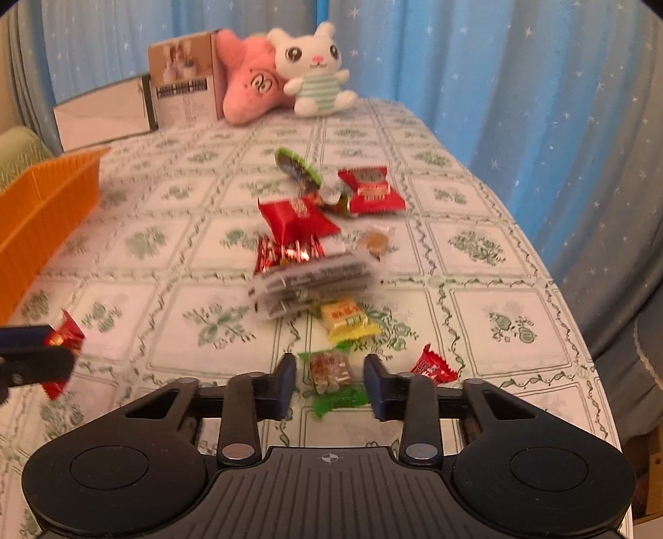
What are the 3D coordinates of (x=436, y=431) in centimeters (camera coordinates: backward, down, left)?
(-6.1, 3.7, -2.4)

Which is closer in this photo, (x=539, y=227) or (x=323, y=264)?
(x=323, y=264)

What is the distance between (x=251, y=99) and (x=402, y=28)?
401 millimetres

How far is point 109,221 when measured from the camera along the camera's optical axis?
28.6cm

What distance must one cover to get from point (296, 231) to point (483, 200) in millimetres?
224

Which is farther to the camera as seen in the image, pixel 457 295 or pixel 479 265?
pixel 479 265

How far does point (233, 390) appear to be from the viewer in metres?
0.080

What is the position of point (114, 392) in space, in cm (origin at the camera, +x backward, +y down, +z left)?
(-15.0, 7.5, 13.7)

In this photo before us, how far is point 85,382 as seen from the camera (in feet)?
0.497

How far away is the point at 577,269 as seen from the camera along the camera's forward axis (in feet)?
2.650

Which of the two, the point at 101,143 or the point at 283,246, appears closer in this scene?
the point at 283,246

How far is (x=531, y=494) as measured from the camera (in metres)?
0.036

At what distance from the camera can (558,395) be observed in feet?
0.500

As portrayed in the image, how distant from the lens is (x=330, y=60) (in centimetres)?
45.2

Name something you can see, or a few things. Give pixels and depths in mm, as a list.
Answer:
- green-wrapped candy (332, 376): 157 mm
- small red candy (433, 365): 155 mm
- yellow candy (347, 318): 184 mm

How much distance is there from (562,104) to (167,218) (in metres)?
0.885

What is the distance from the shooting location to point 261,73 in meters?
0.477

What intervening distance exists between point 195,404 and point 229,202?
10.25 inches
